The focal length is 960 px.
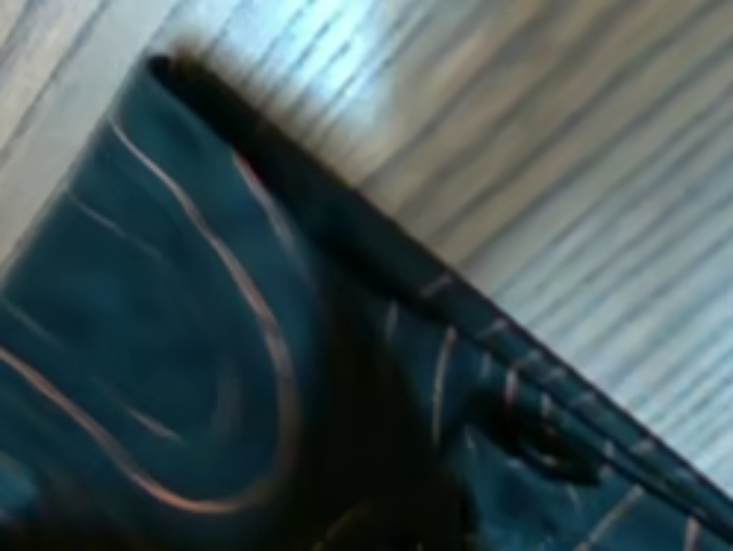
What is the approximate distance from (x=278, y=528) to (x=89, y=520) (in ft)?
0.149

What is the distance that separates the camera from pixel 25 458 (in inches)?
8.94

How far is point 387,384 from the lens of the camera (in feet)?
0.669

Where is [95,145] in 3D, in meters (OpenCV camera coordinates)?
(-0.054, -0.026, 0.196)

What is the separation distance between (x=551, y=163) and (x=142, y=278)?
8.8cm

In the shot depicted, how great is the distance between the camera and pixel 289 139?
191 millimetres

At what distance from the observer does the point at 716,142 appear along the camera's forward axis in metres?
0.180

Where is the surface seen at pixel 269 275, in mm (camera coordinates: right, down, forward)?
(-19, 0, 197)

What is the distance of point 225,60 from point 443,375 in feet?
0.257

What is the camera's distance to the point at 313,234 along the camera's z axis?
195mm

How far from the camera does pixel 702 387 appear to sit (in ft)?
0.658

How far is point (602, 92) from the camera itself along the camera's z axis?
17.9 cm

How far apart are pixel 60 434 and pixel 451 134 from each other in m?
0.113

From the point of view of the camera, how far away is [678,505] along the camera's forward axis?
209 mm

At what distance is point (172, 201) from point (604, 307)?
3.59 inches

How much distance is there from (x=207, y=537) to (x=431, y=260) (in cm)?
8.8

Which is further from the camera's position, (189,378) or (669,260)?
(189,378)

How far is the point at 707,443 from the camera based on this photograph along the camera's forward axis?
0.675ft

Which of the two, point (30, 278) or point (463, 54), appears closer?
point (463, 54)

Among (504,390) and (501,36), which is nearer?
(501,36)

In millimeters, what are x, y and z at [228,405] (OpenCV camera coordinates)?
(-30, 28, 213)
